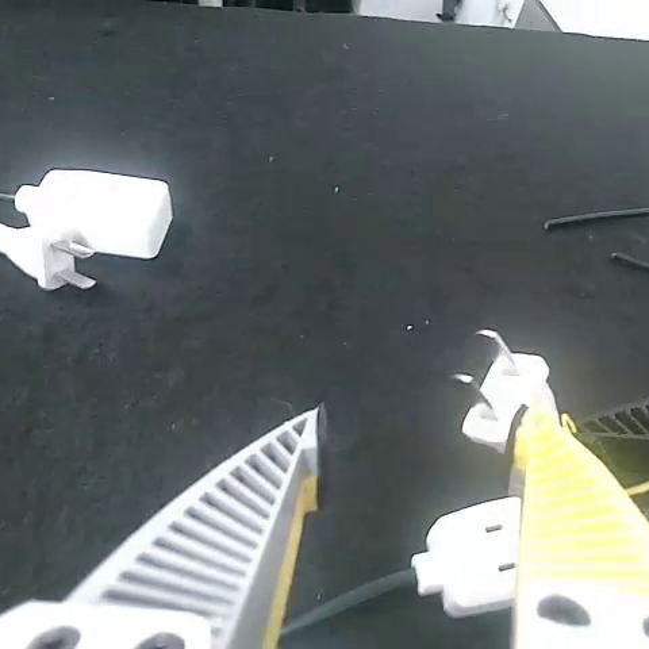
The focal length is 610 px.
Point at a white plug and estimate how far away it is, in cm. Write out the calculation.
Position in the image: (46, 260)
Edges: (26, 273), (42, 234)
Apparent span = √((42 - 26)² + (273 - 234)²) = 42 px
Real span ≈ 1.6 cm
Depth = focal length · real span / apparent span = 610 · 1.6 / 42 = 23.2 cm
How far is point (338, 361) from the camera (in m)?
0.246
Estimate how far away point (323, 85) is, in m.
0.360
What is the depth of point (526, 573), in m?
0.077
